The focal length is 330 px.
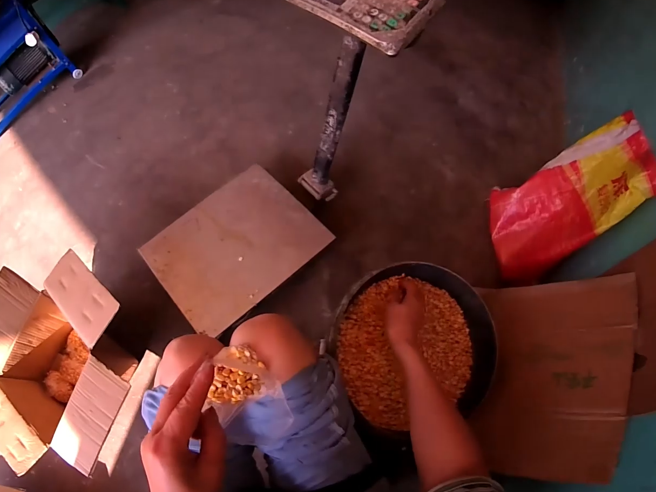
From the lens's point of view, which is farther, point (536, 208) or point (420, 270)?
point (536, 208)

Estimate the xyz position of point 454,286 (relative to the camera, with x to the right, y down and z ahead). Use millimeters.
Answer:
(252, 78, 624)

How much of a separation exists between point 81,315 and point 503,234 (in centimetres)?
123.8

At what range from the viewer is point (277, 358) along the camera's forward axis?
15.11 inches

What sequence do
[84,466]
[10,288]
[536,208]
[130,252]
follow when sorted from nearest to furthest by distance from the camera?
[84,466]
[10,288]
[130,252]
[536,208]

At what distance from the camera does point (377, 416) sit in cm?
53.6

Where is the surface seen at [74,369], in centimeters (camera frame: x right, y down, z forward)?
(-68.0, 34.8, 67.2)

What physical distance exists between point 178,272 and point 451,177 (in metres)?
0.991

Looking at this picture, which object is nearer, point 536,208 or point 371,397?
point 371,397

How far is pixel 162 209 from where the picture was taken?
0.961 m

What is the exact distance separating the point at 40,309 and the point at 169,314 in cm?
34.6

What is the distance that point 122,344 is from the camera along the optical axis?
74.4 centimetres

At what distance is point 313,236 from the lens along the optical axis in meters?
0.865

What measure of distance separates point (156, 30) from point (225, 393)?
1.771 meters

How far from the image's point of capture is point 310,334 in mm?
877

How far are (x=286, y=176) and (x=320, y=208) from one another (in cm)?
16.7

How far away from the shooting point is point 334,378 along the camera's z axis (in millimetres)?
406

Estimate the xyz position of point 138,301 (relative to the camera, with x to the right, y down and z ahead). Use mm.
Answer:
(-494, 148, 765)

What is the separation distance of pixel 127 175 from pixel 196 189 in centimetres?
25.7

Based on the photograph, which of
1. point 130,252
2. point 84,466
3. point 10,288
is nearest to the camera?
point 84,466

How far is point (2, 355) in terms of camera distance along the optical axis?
1.504 feet

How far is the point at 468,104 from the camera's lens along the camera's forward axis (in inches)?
56.17
